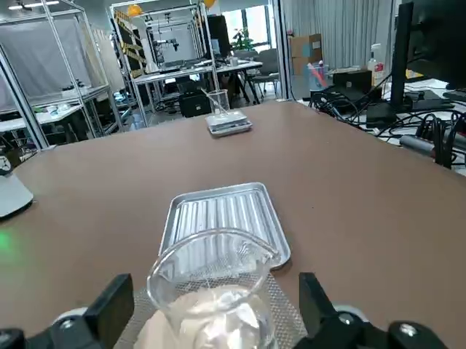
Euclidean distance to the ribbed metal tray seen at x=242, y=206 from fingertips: 39 cm
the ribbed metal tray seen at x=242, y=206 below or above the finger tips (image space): above
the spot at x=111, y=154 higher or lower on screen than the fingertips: higher
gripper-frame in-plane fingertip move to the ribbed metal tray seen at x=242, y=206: right by 2 cm / down by 5 cm
